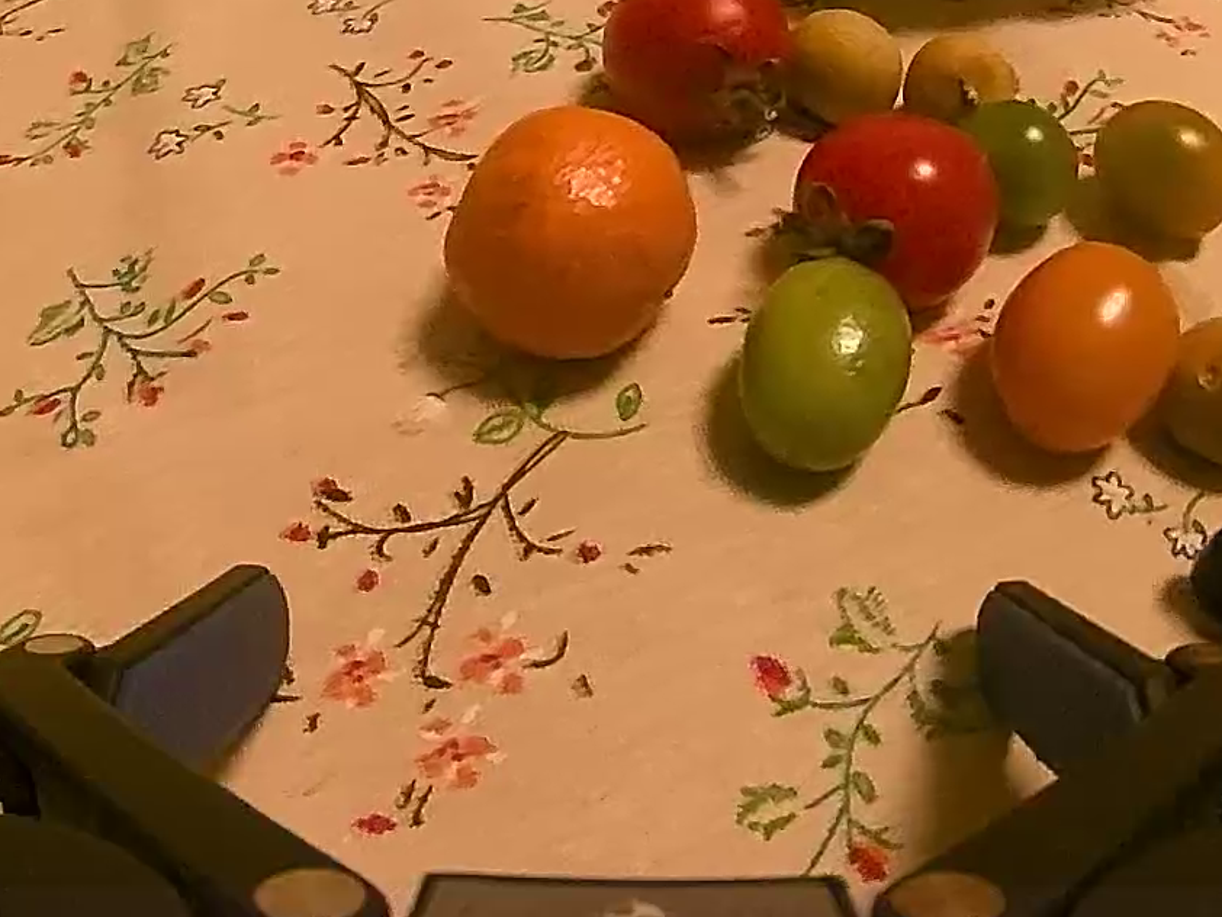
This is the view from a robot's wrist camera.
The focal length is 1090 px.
**With the green fruit at (829,341) as reference, answer right or left: where is the orange tomato at (1087,334) in the image?**
right

**Is the green fruit at (829,341) too wide for the fingers, given they open to 0.06 metres? Answer yes or no.**
No.

